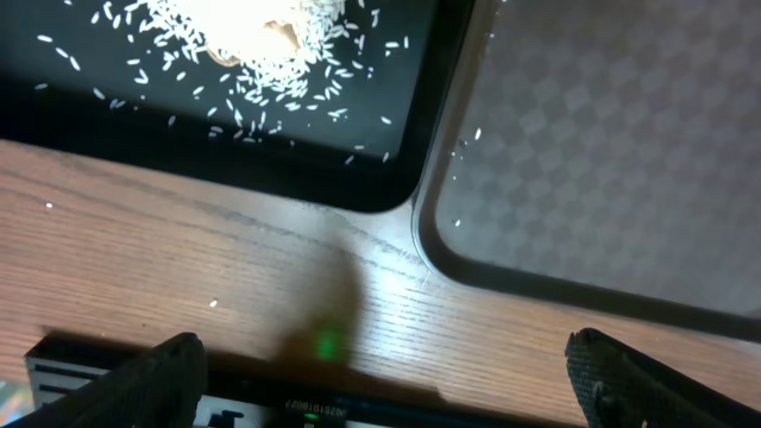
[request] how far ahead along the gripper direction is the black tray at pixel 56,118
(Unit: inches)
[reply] 5.4
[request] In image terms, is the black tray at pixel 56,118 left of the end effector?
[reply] yes
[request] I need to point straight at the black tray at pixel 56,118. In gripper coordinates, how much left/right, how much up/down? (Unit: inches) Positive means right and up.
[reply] [-6.9, 1.1]
